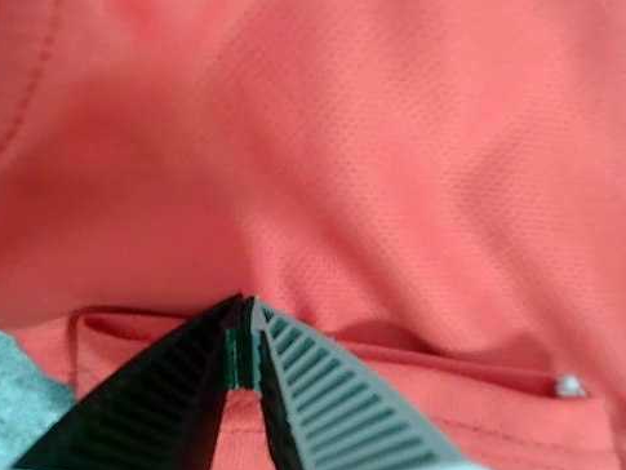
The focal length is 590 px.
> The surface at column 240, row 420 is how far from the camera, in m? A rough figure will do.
Roughly 0.14 meters.
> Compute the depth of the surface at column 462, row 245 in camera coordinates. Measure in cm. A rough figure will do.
Roughly 13 centimeters.
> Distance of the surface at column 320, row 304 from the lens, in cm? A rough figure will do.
Roughly 14 centimeters.
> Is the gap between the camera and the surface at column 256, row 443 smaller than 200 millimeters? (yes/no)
Yes.
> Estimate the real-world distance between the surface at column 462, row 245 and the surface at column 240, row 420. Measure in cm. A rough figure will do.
Roughly 7 centimeters.
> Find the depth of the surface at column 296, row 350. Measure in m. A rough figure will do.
Roughly 0.10 meters.
